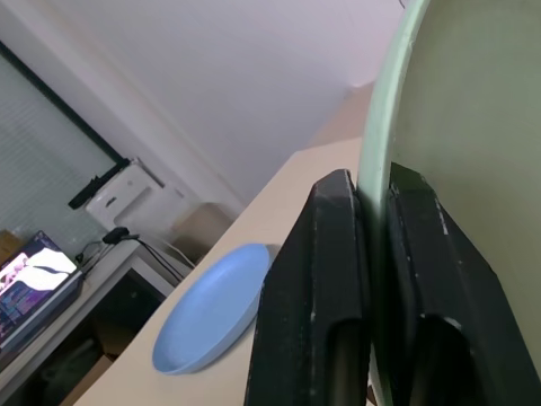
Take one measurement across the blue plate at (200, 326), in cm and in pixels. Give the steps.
Actual span ≈ 18.7 cm
Endpoints: (162, 372), (266, 251)
Span in the image = √((266 - 162)² + (372 - 251)²) = 160 px
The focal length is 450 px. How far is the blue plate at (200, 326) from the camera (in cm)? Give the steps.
Depth = focal length × actual span / span in the image = 450 × 18.7 / 160 = 52.6 cm
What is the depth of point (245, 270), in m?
0.609
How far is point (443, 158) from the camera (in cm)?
12.5
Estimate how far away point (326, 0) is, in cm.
83.2
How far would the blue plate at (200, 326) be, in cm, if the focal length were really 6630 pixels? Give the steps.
Depth = focal length × actual span / span in the image = 6630 × 18.7 / 160 = 774.9 cm
